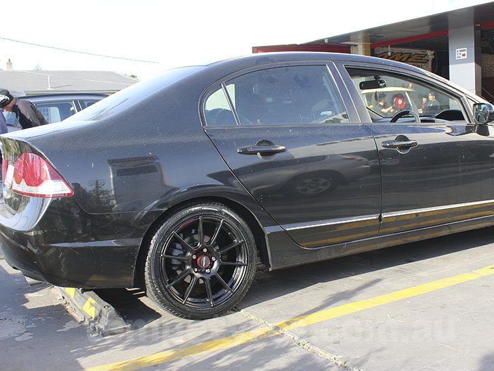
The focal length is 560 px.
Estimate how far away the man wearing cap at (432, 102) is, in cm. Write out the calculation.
Edge pixels: (431, 92), (431, 115)
Actual size ~ 19.4 cm
Size in the image = 115 - 92 = 23 px
Depth = focal length * actual size / size in the image = 560 * 19.4 / 23 = 472.3 cm
